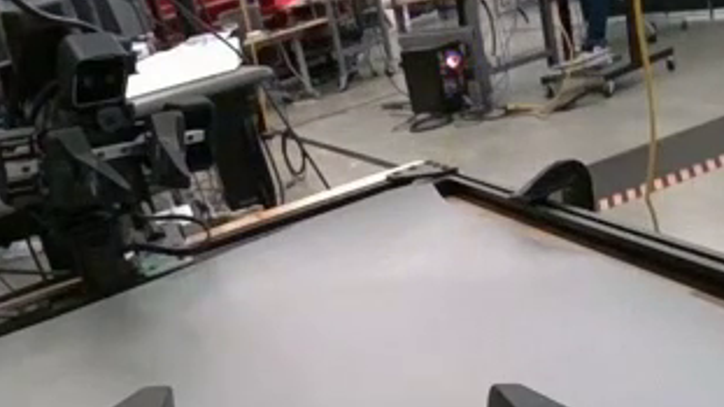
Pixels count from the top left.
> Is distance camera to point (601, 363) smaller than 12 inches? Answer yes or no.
no
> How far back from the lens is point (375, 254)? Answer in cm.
Point (375, 254) sits about 65.6 centimetres away.
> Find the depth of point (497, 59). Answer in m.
Its depth is about 5.147 metres.
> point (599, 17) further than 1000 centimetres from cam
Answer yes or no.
no
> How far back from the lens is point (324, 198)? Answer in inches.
It's 32.2 inches away.
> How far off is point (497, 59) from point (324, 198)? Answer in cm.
Just about 450.9 centimetres.
